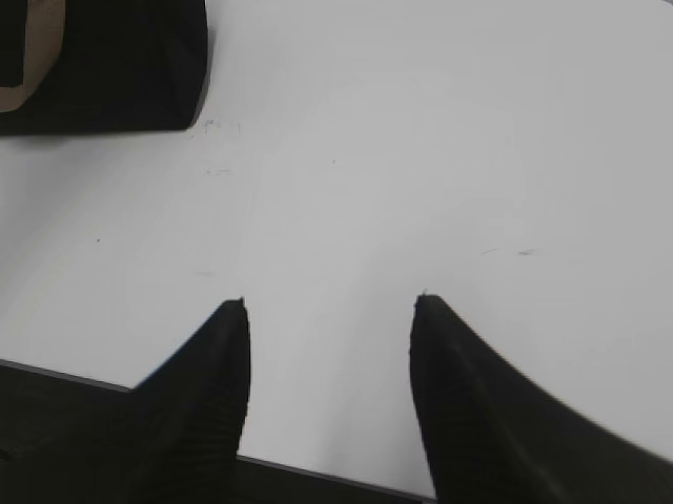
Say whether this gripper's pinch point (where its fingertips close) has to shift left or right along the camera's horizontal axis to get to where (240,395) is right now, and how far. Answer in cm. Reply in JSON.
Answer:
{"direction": "left", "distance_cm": 1.9}

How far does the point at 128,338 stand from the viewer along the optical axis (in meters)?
0.34

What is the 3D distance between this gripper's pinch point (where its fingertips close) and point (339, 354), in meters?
0.22

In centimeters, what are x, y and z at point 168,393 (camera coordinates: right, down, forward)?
(-2.6, 2.4, 7.9)

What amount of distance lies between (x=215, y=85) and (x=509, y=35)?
279 millimetres

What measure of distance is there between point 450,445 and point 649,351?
307 millimetres

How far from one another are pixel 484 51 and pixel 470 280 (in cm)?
23.8

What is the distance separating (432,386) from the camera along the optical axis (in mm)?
103

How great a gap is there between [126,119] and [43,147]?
2.79 inches

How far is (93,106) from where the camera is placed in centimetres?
41.5

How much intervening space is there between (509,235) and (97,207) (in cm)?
30.9

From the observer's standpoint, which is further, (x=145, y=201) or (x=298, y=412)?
(x=145, y=201)

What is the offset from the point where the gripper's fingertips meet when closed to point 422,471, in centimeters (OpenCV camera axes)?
(4.9, 11.2, 17.7)

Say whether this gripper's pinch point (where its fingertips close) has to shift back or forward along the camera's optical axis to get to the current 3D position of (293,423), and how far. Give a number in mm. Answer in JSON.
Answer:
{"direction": "forward", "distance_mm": 191}

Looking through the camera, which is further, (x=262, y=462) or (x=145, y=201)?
(x=145, y=201)

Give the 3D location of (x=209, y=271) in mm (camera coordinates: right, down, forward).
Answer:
(-91, 27, 365)

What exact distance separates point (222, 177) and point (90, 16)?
0.14m

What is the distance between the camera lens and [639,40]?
0.49 m

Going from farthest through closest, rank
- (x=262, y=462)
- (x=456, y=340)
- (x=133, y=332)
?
1. (x=133, y=332)
2. (x=262, y=462)
3. (x=456, y=340)

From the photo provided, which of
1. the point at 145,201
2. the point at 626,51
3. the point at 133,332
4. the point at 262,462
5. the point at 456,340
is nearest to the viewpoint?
the point at 456,340

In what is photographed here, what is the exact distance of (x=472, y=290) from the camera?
35.9 centimetres

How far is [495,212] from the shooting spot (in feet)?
1.28

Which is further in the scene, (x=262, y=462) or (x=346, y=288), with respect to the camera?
(x=346, y=288)

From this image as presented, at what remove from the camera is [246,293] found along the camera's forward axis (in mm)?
356

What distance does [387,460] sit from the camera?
0.989 ft

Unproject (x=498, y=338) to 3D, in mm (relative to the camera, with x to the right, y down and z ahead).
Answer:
(105, 70, 341)

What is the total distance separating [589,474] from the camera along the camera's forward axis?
0.06 meters
